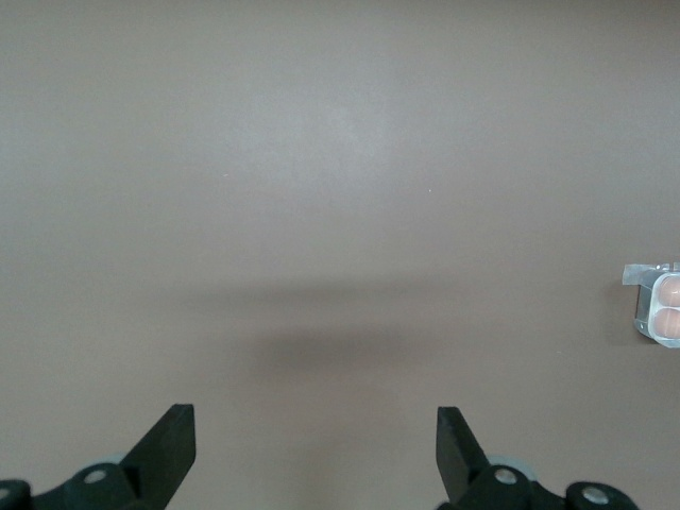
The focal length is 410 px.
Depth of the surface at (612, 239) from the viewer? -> ~58.3 cm
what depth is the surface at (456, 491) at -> ~12.0 cm
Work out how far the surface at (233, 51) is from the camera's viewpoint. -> ~52.7 cm
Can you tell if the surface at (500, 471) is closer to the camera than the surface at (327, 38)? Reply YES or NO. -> YES
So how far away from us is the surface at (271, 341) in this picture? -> ~58.5 cm
